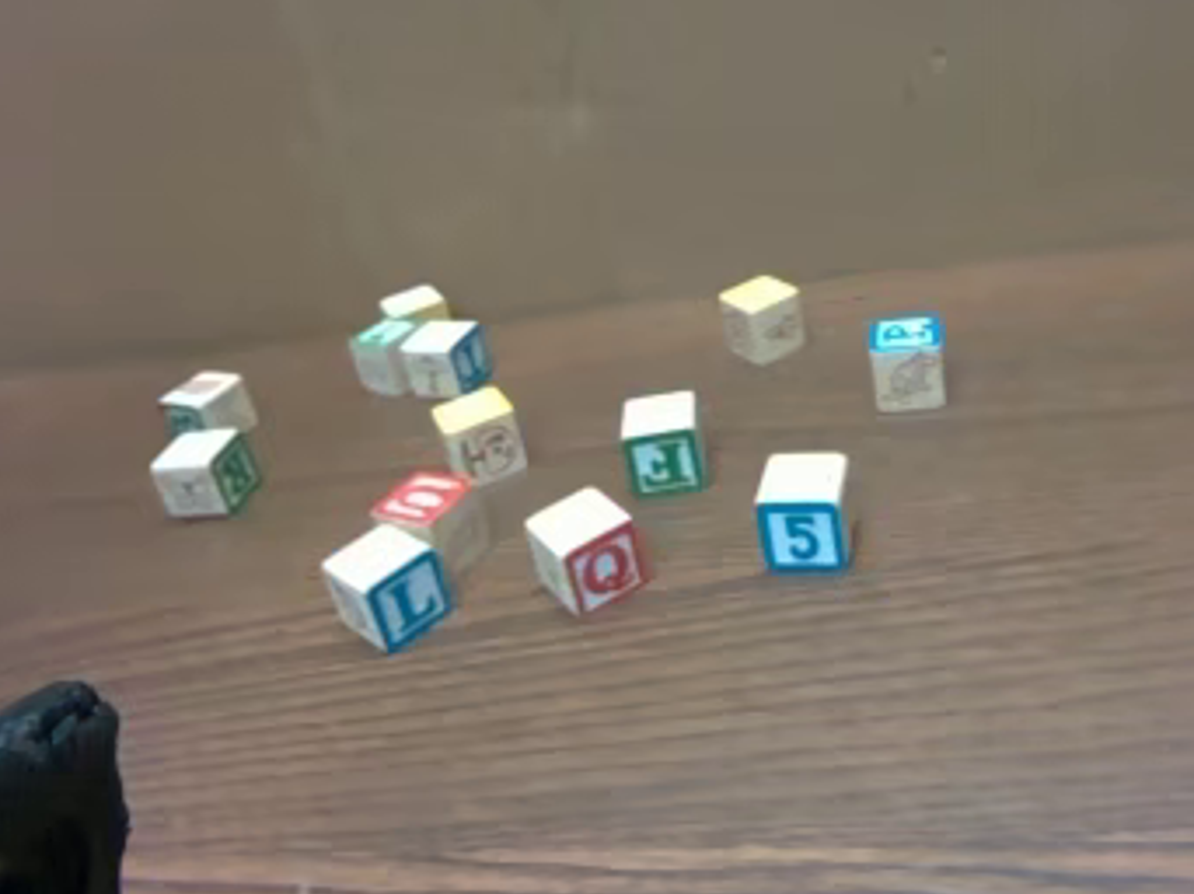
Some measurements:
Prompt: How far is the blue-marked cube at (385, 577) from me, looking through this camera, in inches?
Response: The camera is 15.7 inches from the blue-marked cube at (385, 577).

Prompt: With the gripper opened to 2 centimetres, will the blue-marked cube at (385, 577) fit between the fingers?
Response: no

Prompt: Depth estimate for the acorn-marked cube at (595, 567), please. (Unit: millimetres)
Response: Somewhere near 400 millimetres.

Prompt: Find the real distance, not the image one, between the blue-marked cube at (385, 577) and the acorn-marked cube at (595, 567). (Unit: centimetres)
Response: Roughly 7.4 centimetres in a straight line.

